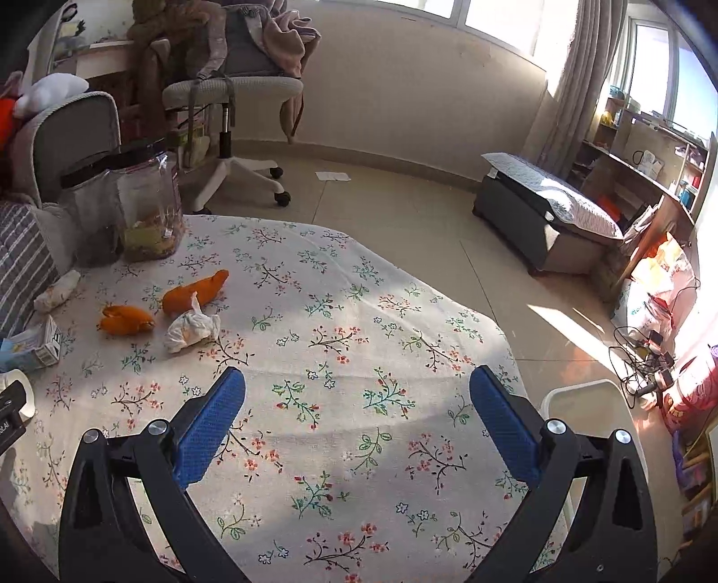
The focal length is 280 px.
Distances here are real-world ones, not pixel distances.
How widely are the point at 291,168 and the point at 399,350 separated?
139.1cm

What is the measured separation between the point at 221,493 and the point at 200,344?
5.84 inches

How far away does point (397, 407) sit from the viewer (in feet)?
0.754

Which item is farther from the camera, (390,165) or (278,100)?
(390,165)

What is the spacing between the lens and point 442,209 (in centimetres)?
131.1

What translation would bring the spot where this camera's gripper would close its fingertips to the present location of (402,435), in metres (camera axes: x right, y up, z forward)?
(0.035, -0.084, 0.081)

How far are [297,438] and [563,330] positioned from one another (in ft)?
3.220

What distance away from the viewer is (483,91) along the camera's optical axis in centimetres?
123.5

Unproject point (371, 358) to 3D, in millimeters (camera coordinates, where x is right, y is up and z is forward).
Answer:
(12, -64, 270)

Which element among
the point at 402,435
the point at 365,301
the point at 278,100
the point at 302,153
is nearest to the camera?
the point at 402,435

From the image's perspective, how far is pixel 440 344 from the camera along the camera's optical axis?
296 millimetres

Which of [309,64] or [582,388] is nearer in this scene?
[582,388]

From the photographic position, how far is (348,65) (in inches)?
47.27

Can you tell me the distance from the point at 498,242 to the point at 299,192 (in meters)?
0.943

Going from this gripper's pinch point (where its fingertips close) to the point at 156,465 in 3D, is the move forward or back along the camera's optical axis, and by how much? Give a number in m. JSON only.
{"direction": "back", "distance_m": 0.083}

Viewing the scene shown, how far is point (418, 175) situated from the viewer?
1.646 m

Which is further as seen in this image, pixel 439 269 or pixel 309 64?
pixel 309 64

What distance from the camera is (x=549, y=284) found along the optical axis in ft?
3.298

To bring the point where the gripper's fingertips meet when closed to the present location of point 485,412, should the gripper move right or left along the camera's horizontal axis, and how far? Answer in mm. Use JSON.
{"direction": "right", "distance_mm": 46}

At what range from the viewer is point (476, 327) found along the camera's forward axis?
333mm

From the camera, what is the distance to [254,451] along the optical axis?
183 millimetres

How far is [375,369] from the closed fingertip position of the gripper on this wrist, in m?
0.137

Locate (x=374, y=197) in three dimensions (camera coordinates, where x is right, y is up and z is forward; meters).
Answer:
(0.069, 0.450, 1.249)

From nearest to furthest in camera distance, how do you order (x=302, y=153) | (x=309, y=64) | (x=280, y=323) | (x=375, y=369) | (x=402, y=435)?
(x=402, y=435)
(x=375, y=369)
(x=280, y=323)
(x=309, y=64)
(x=302, y=153)

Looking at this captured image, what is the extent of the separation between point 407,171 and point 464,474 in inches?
68.30

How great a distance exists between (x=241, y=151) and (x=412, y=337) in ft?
5.690

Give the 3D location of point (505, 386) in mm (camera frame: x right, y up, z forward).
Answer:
(155, -99, 253)
